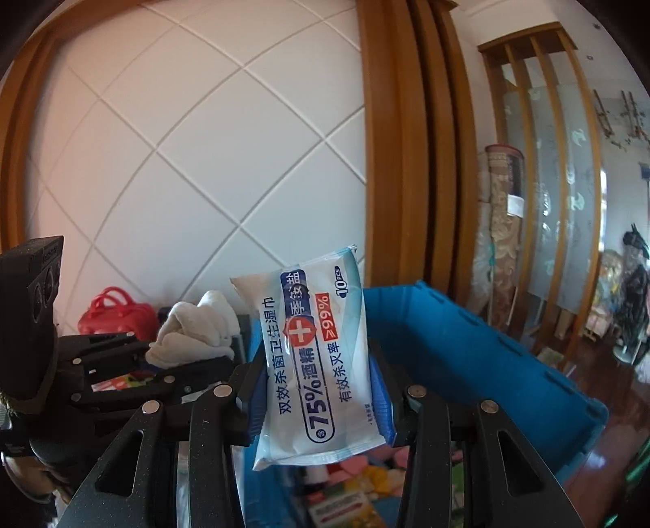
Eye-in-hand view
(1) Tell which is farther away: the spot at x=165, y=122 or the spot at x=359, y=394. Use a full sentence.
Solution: Ranking the spot at x=165, y=122 and the spot at x=359, y=394 by depth, the farther comes out as the spot at x=165, y=122.
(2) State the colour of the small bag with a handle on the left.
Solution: The small bag is red.
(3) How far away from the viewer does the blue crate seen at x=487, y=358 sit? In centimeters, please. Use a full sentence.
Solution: The blue crate seen at x=487, y=358 has a depth from the camera of 35 cm.
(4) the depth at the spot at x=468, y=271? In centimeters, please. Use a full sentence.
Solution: Seen from the camera, the spot at x=468, y=271 lies at a depth of 93 cm.
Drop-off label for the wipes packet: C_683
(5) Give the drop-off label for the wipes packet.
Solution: C_683
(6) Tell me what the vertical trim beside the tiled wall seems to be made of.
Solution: Brown wood
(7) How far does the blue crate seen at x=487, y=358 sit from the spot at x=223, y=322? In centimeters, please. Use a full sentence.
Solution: distance from the spot at x=223, y=322 to the blue crate seen at x=487, y=358 is roughly 42 cm
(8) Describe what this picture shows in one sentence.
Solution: A black gripper holds a packet with Chinese text and a 75% label over an open container of assorted items, with a tiled wall and wooden trim behind.
